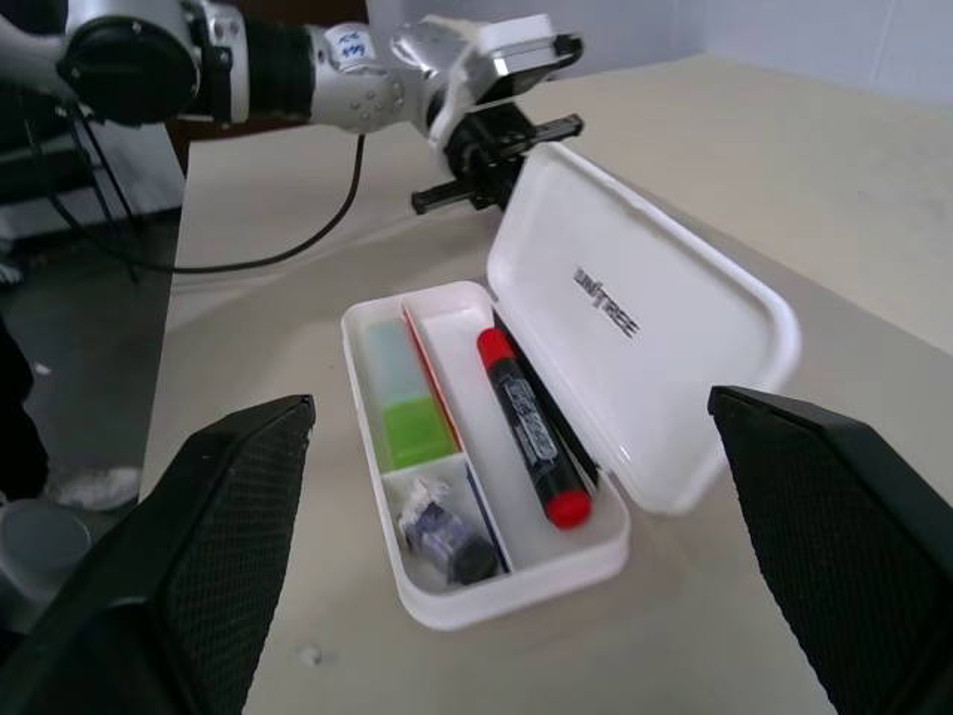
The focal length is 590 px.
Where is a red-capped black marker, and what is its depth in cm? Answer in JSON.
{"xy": [563, 498], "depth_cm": 20.1}
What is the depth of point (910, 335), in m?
0.315
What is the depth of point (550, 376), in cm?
25.0
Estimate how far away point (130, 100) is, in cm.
30.3
